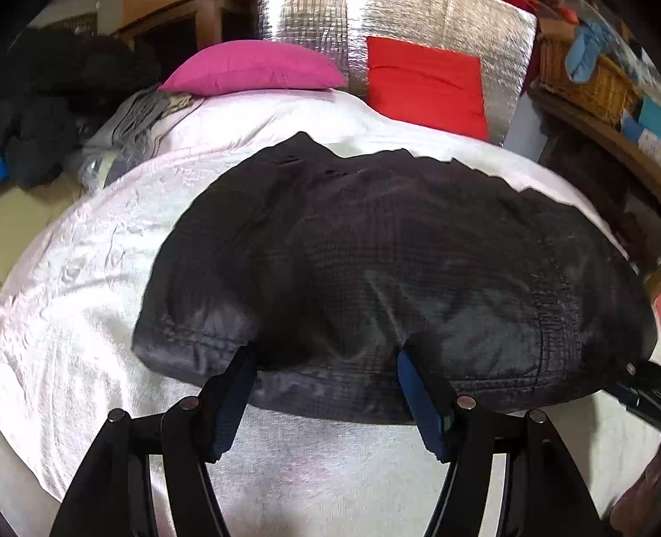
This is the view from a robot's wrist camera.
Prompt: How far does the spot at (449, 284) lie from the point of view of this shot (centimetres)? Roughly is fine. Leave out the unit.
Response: 13

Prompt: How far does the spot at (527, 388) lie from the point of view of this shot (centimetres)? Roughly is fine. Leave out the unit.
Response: 10

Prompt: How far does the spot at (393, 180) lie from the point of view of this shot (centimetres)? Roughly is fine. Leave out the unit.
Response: 22

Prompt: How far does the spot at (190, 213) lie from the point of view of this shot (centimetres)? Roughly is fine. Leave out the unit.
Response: 18

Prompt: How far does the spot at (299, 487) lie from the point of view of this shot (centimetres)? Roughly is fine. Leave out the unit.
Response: 12

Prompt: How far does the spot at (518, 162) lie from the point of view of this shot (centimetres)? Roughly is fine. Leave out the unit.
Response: 54

